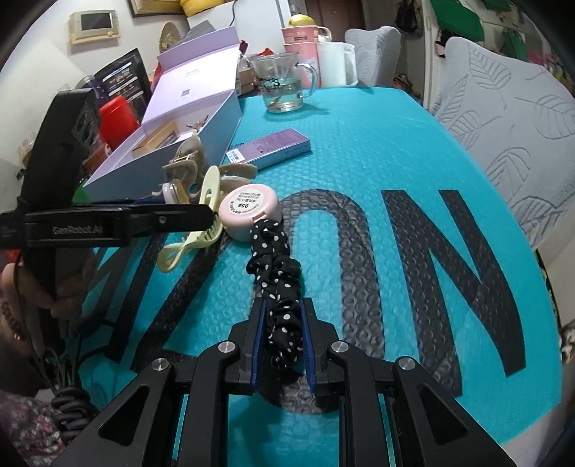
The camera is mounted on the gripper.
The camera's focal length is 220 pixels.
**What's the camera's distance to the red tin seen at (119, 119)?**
The red tin seen at (119, 119) sits about 31.8 centimeters away.

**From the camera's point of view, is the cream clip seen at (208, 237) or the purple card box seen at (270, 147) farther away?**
The purple card box.

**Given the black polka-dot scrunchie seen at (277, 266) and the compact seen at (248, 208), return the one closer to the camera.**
That's the black polka-dot scrunchie.

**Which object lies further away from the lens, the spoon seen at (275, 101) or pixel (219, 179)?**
The spoon seen at (275, 101) is deeper.

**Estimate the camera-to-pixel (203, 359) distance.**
Depth: 6.6 centimeters.

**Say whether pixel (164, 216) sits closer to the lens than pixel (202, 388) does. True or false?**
False.

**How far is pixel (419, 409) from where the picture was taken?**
It's 4.1 centimeters away.

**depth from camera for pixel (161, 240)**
19.3 centimeters or so.

